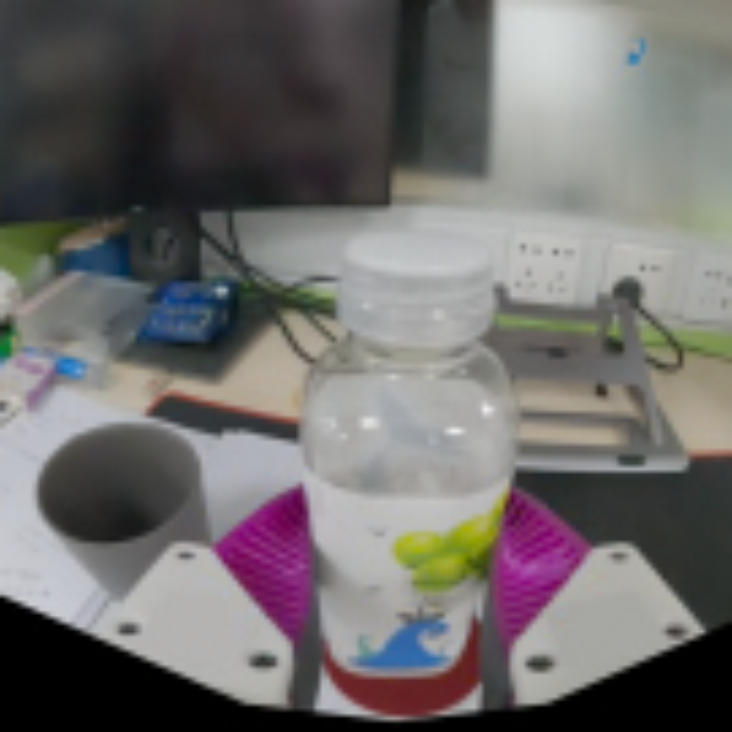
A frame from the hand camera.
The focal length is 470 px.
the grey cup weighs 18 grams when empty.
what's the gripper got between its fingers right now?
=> it's holding a clear plastic bottle with a white cap.
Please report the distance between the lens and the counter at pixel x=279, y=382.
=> ~46.4 centimeters
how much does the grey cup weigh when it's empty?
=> 18 grams
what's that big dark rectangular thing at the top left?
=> that's a computer monitor with its screen dark.
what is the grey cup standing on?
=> some white papers
